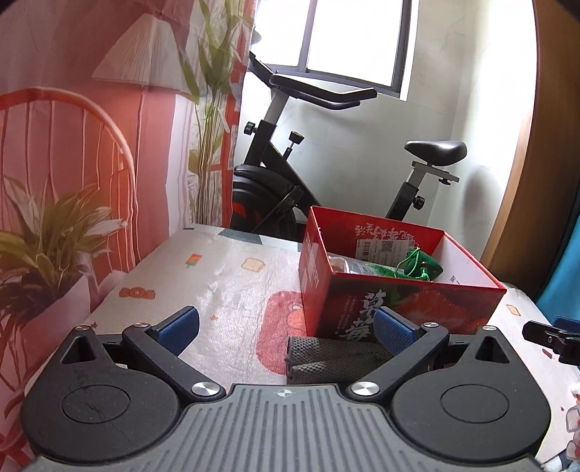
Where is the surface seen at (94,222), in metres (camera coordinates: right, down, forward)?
(-0.272, -0.032, 0.318)

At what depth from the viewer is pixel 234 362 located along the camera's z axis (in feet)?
1.037

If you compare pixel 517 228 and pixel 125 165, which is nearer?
pixel 125 165

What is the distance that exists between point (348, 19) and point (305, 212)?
1.089 metres

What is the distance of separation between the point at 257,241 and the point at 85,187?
41.0 centimetres

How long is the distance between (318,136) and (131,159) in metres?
0.978

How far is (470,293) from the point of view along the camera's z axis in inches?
12.44

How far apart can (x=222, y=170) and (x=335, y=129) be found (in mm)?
639

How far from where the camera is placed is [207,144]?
64.5 cm

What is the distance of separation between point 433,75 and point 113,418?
4.780ft

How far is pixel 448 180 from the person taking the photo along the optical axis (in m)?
0.982

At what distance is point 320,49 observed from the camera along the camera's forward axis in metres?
1.133

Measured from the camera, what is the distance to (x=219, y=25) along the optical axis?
482mm

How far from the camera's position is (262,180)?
1.002 metres

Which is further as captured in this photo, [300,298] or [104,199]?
[300,298]

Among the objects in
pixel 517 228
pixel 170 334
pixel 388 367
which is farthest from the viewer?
pixel 517 228

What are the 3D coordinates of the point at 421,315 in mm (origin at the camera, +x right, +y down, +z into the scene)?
(185, 96, 327)

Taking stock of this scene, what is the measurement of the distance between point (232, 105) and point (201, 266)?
0.518 meters

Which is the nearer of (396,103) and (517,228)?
(517,228)

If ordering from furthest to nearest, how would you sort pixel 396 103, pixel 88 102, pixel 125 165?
pixel 396 103 → pixel 125 165 → pixel 88 102

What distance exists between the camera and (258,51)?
1194mm

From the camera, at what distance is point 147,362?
0.070 meters

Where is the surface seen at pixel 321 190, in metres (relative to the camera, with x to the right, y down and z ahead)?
(0.175, -0.262, 1.285)
